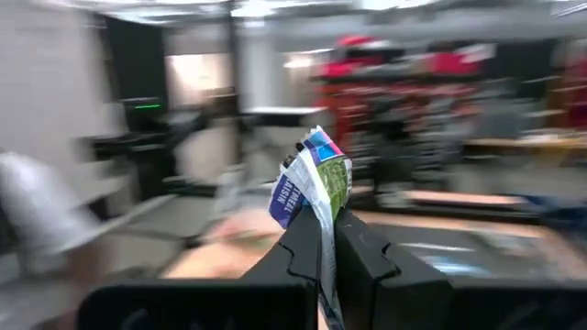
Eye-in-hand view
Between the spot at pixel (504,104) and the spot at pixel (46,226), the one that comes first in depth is the spot at pixel (46,226).
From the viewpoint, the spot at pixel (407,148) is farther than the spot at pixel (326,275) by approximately 47.6 cm.
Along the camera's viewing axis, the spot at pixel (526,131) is 201.3 cm out.
